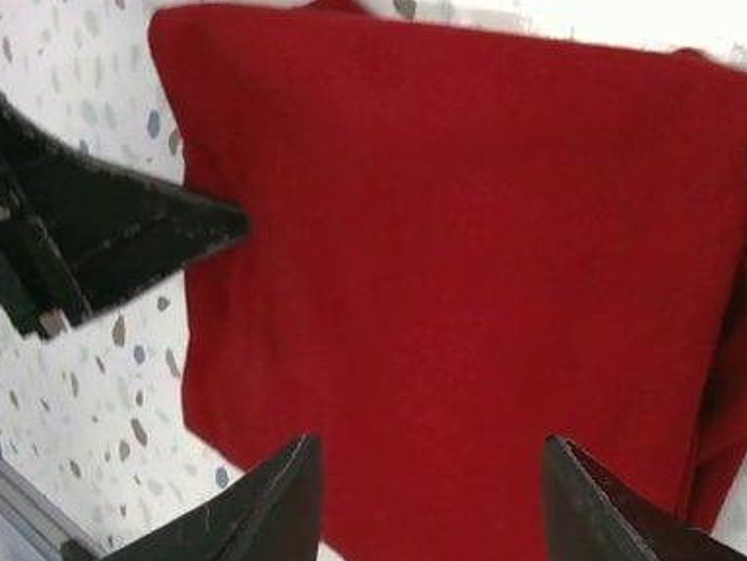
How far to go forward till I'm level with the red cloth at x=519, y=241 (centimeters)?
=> 9.7 cm from the fingertips.
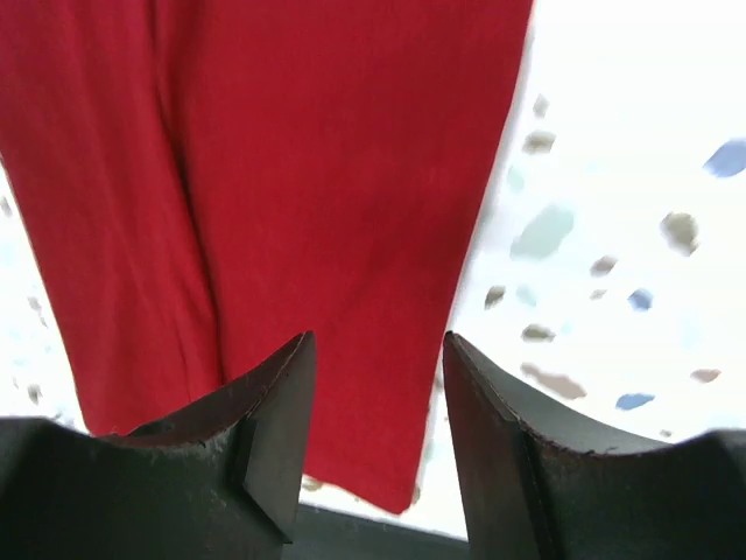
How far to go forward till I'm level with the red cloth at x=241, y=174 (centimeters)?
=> 8.0 cm from the fingertips.
